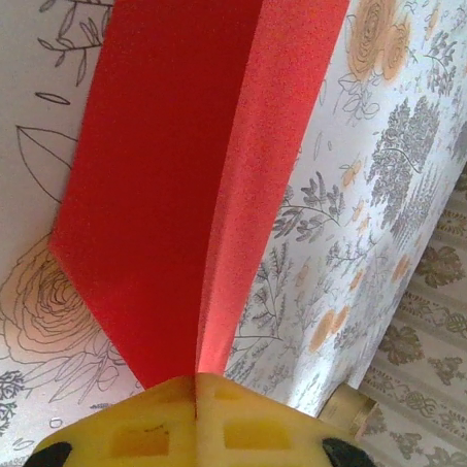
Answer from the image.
Work out how much the end effector should move sideways and vertically to point at the red paper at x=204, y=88. Use centimeters. Leave out the unit. Positive means right and up.

(0.1, 6.5)

At what distance from the camera does the red paper appear? Use centimeters. Leave out the unit.

8.5

